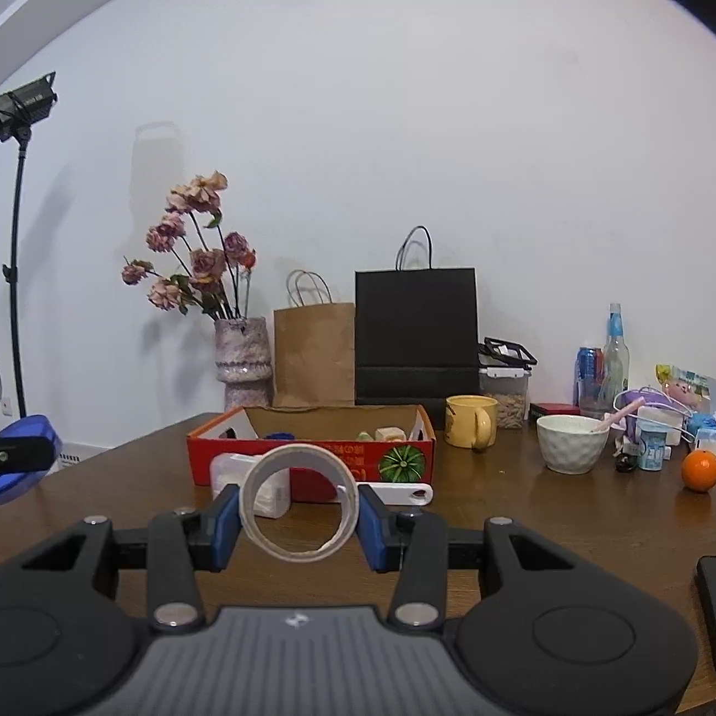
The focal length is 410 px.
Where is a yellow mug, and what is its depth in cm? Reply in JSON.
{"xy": [470, 416], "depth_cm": 65.0}
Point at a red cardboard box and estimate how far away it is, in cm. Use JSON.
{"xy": [332, 428], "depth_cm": 73.5}
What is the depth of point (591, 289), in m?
0.730
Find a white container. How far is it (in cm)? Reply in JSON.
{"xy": [228, 468], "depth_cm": 46.2}
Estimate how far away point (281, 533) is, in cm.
41.7
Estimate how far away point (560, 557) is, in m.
0.068
